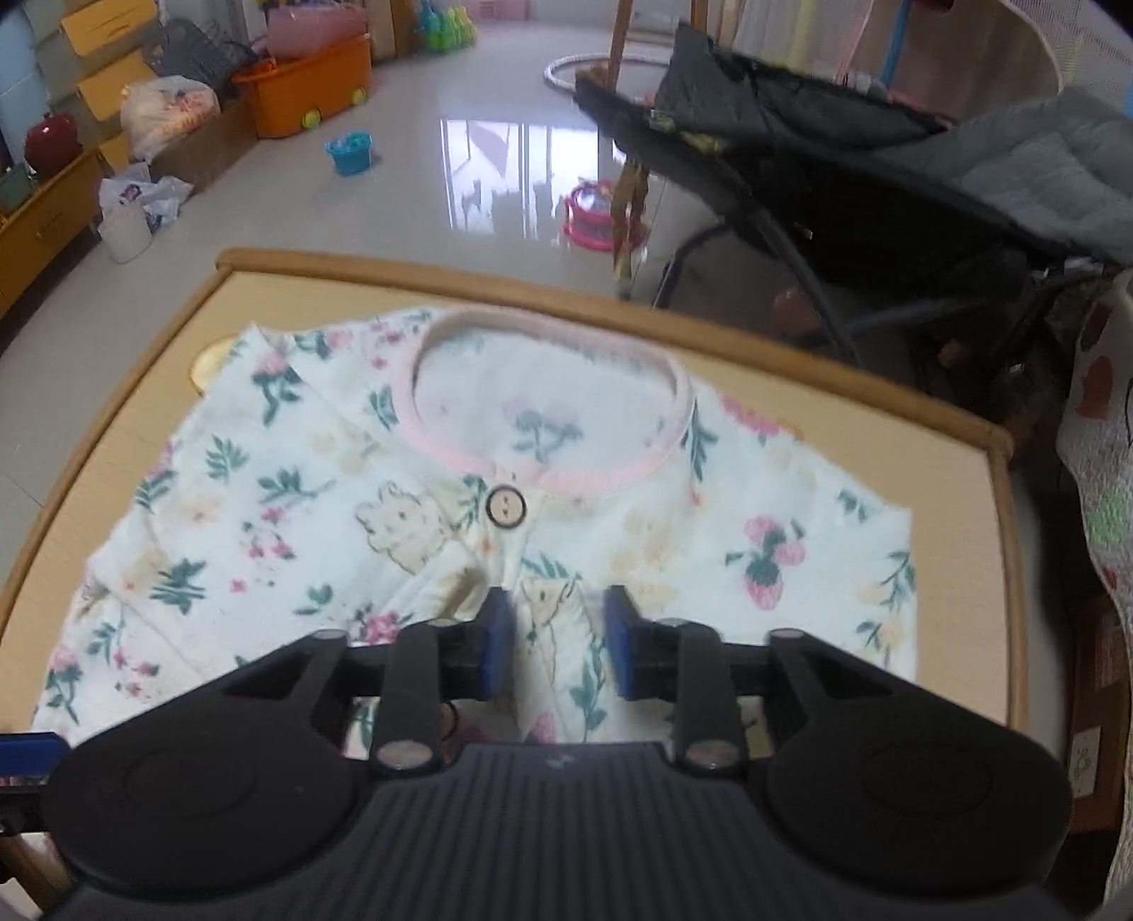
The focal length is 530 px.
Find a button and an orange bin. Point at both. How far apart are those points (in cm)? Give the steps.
Button: at (504, 508), depth ≈ 18.8 cm
Orange bin: at (312, 88), depth ≈ 135.0 cm
Gap in the image plane ≈ 164.6 cm
Depth gap = 135.0 − 18.8 = 116.2 cm
Distance = √(gap in the image plane² + depth gap²) = √(164.6² + 116.2²) = 201.5 cm
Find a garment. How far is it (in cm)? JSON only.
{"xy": [282, 496], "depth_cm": 18.2}
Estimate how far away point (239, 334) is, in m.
0.245
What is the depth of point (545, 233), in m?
1.072
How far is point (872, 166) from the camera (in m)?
0.362
